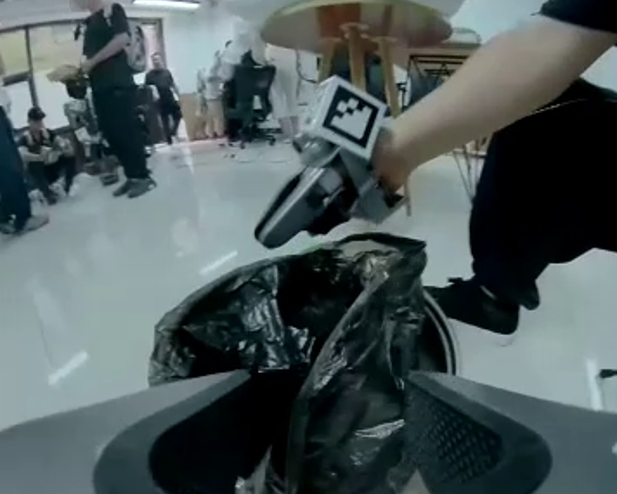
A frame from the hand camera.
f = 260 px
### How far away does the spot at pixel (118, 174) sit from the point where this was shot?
251.4 centimetres

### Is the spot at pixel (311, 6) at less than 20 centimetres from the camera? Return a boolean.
False

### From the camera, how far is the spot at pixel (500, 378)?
41.9 centimetres

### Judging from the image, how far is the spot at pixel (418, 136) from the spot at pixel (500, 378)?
49.9 centimetres

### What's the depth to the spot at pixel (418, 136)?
26.2 centimetres

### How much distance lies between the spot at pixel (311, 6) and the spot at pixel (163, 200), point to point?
151.3 centimetres

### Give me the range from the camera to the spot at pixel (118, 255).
99.6 centimetres

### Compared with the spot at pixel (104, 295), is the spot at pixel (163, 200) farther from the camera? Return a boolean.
True

